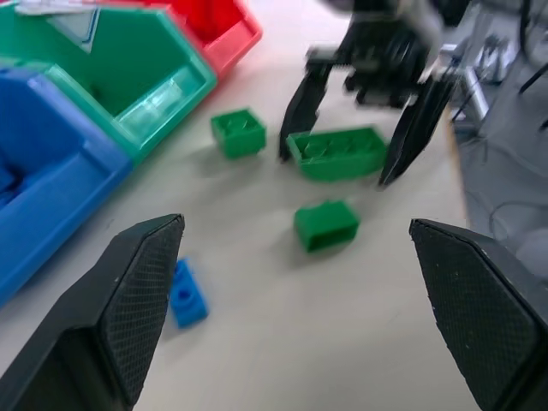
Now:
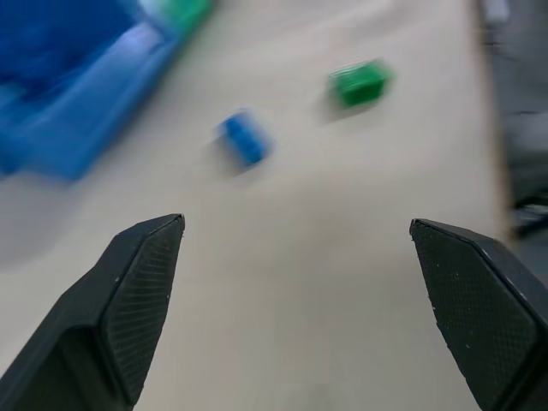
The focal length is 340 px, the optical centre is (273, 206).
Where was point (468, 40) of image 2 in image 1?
[449, 167]
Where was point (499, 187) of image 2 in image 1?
hidden
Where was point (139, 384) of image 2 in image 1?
on the gripper
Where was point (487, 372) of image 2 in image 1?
on the gripper
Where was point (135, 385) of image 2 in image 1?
on the gripper
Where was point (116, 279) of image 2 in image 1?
on the gripper
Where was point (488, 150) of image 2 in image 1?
hidden
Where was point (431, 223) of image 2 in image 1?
on the gripper
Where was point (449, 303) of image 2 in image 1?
on the gripper
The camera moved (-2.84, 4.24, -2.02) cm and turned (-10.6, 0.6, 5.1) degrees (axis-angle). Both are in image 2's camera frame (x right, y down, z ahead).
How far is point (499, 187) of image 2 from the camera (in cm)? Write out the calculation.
In image 1: hidden, so can't triangulate
Depth by eye ≈ 16.3 cm
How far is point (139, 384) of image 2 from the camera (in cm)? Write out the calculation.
In image 1: it moves with the camera, so can't triangulate
Depth by eye ≈ 6.8 cm
